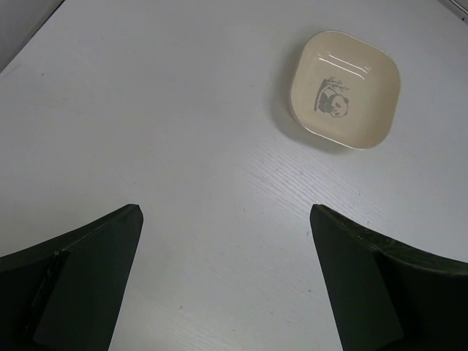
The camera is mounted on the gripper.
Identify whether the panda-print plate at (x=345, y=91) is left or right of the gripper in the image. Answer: For the panda-print plate at (x=345, y=91), it's right.
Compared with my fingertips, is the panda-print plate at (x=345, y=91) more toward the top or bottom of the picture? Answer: The panda-print plate at (x=345, y=91) is closer to the top edge than the fingertips.
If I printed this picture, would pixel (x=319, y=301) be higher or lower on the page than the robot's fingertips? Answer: Pixel (x=319, y=301) is lower in the picture.
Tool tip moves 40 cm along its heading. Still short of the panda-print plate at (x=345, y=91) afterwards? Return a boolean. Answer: False
